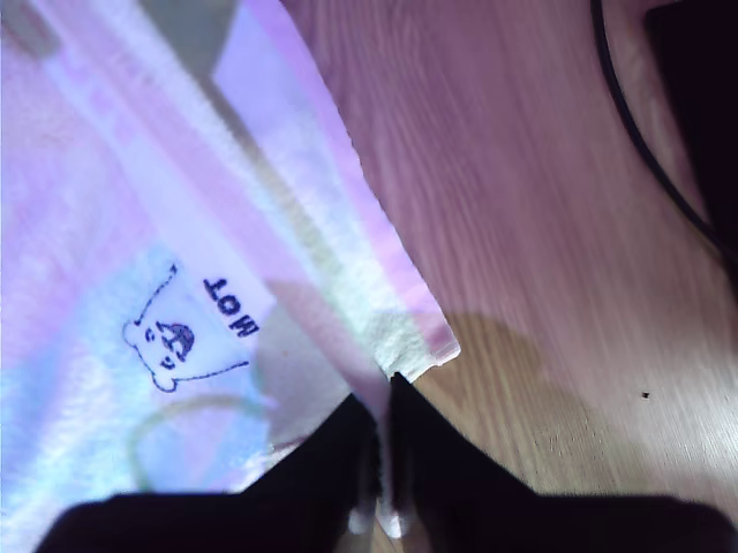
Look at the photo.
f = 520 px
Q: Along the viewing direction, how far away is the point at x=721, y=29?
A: 10.2 in
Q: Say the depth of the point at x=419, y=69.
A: 8.8 in
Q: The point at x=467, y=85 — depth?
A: 9.0 in
